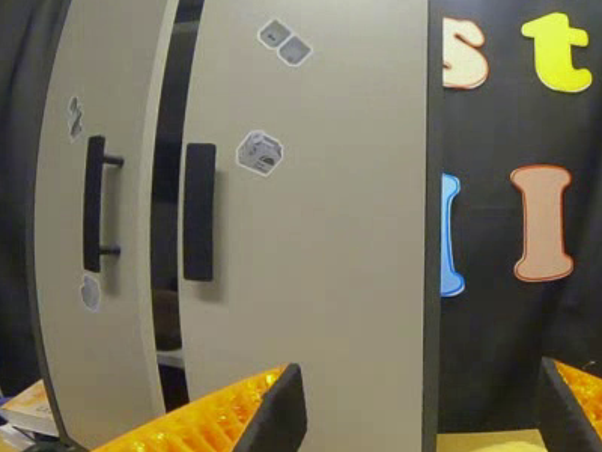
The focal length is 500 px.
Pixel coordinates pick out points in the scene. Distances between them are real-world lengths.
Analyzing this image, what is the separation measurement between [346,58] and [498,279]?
0.768m

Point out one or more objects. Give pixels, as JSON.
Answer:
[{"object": "shoe cabinet", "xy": [241, 189]}]

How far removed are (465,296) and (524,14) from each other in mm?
831

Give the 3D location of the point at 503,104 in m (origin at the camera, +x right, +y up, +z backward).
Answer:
(0.464, 0.318, -1.008)

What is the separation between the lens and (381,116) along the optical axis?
41.4cm

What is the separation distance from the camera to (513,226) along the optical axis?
0.989m

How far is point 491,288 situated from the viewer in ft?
3.281

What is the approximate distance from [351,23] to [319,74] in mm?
68

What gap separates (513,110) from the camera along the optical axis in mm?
1004

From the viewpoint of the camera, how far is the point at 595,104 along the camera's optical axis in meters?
0.986

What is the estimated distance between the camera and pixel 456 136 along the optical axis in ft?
3.321

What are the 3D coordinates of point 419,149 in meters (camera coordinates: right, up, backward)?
(0.103, 0.076, -0.409)

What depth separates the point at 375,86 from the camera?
1.364 feet

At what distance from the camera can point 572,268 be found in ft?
3.218

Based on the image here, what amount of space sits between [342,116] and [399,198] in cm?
9.7
